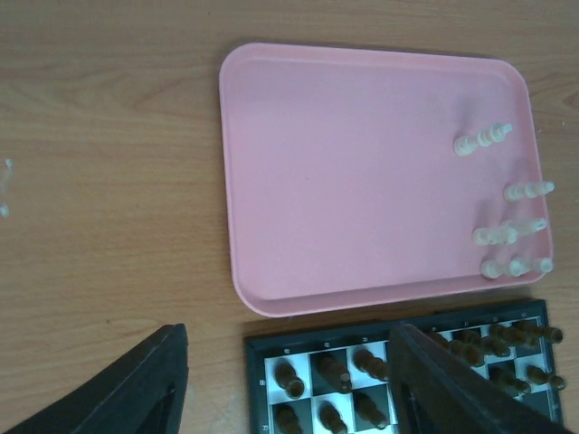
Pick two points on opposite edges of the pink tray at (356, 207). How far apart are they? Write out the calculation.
Actual span ≈ 22.2 cm
Edge pixels: (377, 51), (395, 300)
Span in the image = √((395 − 377)² + (300 − 51)²) = 250 px
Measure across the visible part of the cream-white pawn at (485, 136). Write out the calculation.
Actual span ≈ 5.4 cm
Edge pixels: (454, 149), (512, 126)
Span in the image = √((512 − 454)² + (149 − 126)²) = 62 px
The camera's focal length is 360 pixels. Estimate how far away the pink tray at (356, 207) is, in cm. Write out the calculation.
Depth = focal length × actual span ÷ span in the image = 360 × 22.2 ÷ 250 = 32.0 cm
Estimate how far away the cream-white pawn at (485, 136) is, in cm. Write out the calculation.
Depth = focal length × actual span ÷ span in the image = 360 × 5.4 ÷ 62 = 31.4 cm
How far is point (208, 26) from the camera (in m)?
0.29
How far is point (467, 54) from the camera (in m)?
0.36
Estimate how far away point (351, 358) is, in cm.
27.2
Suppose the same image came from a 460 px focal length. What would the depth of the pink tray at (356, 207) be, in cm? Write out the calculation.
Depth = focal length × actual span ÷ span in the image = 460 × 22.2 ÷ 250 = 40.8 cm
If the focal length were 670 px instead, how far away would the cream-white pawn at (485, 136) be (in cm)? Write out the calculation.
Depth = focal length × actual span ÷ span in the image = 670 × 5.4 ÷ 62 = 58.4 cm
